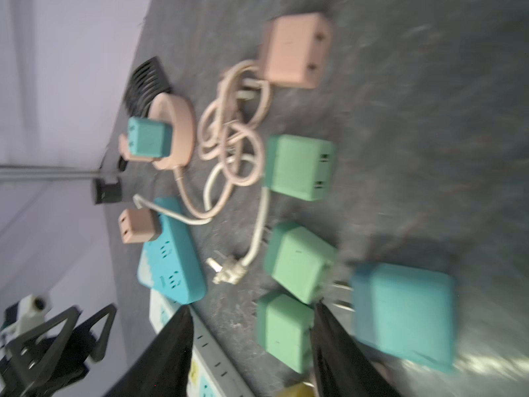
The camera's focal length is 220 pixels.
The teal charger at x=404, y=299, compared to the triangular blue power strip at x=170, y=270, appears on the right side in the image.
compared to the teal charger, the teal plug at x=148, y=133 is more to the left in this shot.
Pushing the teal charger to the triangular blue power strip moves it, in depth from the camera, farther
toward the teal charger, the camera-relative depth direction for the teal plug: closer
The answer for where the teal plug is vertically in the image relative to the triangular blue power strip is up.
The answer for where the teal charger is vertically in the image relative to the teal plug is down.
